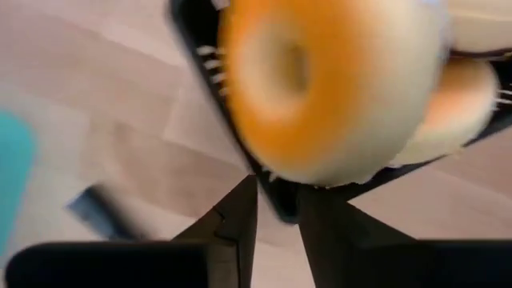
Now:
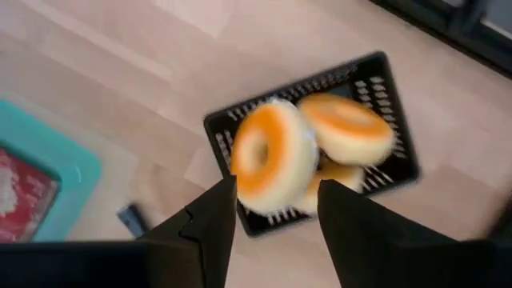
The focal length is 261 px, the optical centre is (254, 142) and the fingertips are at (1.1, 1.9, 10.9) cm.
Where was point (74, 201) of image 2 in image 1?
[3, 191]
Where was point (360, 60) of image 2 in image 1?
out of view
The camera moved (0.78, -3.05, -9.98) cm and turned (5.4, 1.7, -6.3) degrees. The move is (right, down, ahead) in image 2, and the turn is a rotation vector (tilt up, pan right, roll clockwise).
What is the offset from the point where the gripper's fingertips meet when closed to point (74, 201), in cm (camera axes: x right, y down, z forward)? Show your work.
Same point in image 1: (3, 191)
Lens distortion: small
Corrected for the turn = (3, 191) rotated by (-5.4, -1.7, 6.3) degrees = (-23, 189)
Disparity in x = -23 - 74 = -97 px
Pixels from centre = -23 - 254 = -277 px
Depth = (focal length * move right - pixels from centre * move ahead) / disparity = (261 * 0.78 - (-277) * (-9.98)) / (-97) = (203.58 - 2764.46) / (-97) = -2560.88 / (-97) = 26.4 cm
Right of the camera: about -18.5 cm
Down from the camera: about 6.0 cm
From the fingertips = (right, down, depth) - fingertips = (-18.5, 6.0, 26.4) - (1.1, 1.9, 10.9) = (-19.6, 4.1, 15.5) cm
Is that point where the fingertips would close? no
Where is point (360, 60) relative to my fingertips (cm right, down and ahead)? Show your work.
Same point in image 1: out of view, so can't triangulate
Depth: about 21.1 cm
Right of the camera = (x - centre x) * depth / focal length = (360 - 254) * 21.1 / 261 = 8.6 cm
Down from the camera = (y - centre y) * depth / focal length = (60 - 142) * 21.1 / 261 = -6.6 cm
From the fingertips = (right, down, depth) - fingertips = (8.6, -6.6, 21.1) - (1.1, 1.9, 10.9) = (7.5, -8.5, 10.2) cm
Is that point where the fingertips would close? no
